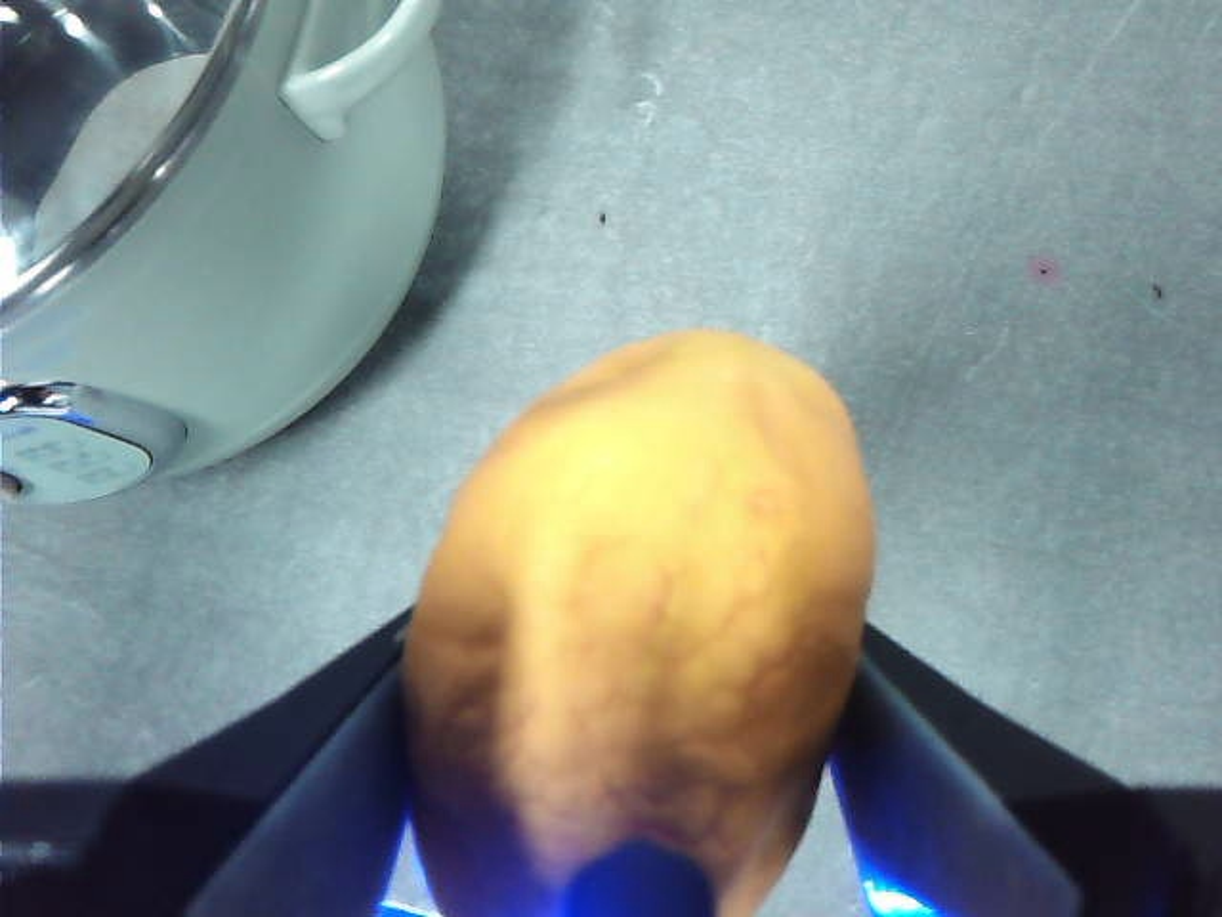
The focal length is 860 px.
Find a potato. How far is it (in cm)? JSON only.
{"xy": [642, 593], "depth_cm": 8.6}
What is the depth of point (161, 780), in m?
0.071
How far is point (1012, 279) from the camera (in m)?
0.302
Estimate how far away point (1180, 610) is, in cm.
27.5
